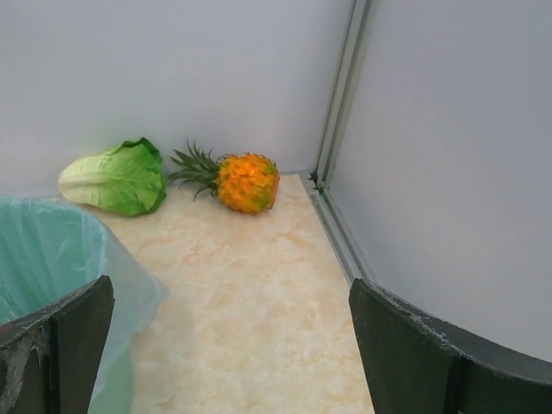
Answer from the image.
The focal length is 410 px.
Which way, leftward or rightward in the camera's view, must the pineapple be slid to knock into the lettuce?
leftward

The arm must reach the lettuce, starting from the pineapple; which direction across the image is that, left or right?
left

